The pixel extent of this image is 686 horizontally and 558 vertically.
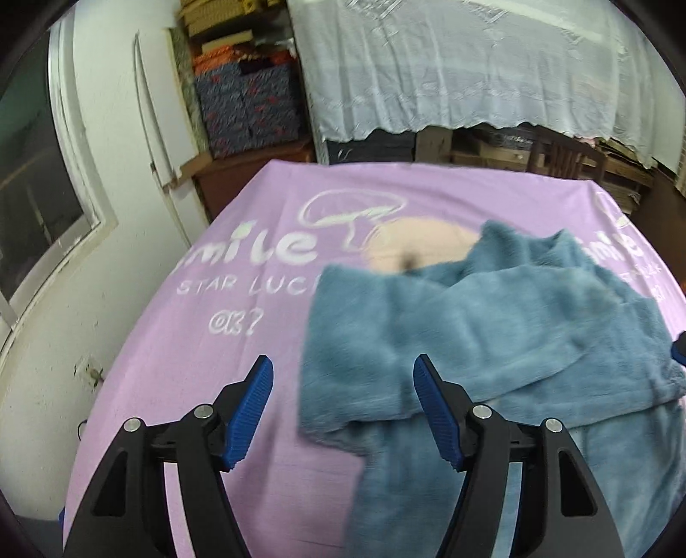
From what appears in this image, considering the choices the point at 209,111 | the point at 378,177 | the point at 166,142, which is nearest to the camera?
the point at 378,177

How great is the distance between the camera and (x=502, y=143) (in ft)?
2.767

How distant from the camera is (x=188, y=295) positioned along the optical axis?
0.263 metres

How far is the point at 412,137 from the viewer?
954mm

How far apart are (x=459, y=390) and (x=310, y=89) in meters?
1.051

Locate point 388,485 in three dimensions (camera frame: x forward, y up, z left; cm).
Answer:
(11.3, -10.4, -2.4)

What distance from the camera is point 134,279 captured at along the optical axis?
2.662 ft

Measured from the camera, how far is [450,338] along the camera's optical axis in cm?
15.4

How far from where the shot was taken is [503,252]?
210mm

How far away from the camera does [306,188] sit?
1.397ft

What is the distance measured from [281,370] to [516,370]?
166mm

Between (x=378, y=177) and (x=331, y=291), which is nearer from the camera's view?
(x=331, y=291)

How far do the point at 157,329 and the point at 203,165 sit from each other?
1198 mm

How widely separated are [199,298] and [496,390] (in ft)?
0.936

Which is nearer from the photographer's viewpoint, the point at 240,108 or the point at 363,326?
the point at 363,326

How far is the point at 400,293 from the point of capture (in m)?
0.185

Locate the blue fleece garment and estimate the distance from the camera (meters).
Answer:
[492, 343], 0.149 meters

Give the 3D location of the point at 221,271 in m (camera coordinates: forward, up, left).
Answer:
(0.286, 0.023, 0.144)

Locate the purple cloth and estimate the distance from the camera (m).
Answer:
(214, 343), 0.215 m
